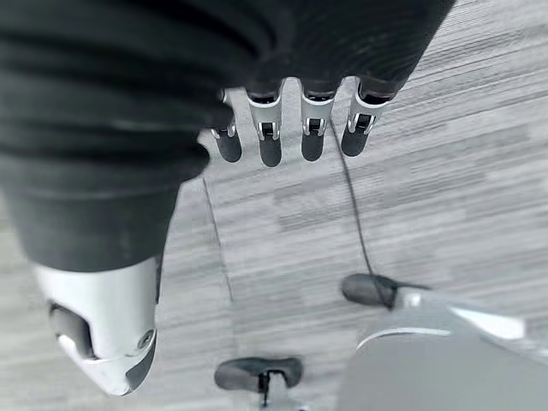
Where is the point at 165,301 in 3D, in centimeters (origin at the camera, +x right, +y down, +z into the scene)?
(-22.8, 19.8, 65.4)

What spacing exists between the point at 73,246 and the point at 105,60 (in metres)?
0.040

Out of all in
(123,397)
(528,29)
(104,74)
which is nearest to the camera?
(104,74)

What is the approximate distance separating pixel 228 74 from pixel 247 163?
0.556 metres

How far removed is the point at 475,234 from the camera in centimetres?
54.5

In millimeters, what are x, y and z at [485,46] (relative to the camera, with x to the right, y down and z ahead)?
(443, -340, 528)

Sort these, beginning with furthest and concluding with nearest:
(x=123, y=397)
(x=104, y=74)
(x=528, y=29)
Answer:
1. (x=123, y=397)
2. (x=528, y=29)
3. (x=104, y=74)

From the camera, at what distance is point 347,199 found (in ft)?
1.896

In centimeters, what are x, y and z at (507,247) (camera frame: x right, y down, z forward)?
(49.0, 5.7, 54.0)

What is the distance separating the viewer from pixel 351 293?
1.881ft

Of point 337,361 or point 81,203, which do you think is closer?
point 81,203

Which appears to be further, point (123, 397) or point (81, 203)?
point (123, 397)

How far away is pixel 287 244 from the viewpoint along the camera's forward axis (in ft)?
1.972

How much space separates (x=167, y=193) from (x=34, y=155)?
2.6cm

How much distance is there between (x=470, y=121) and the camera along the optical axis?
0.538m

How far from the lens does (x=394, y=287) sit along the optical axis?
0.561m

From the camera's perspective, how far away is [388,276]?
573mm

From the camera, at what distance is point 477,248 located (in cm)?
54.6

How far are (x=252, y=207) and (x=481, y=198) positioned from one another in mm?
464

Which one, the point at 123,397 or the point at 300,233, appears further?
the point at 123,397

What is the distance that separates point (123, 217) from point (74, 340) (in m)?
0.060

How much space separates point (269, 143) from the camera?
176mm

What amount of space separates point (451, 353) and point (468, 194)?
0.421 metres
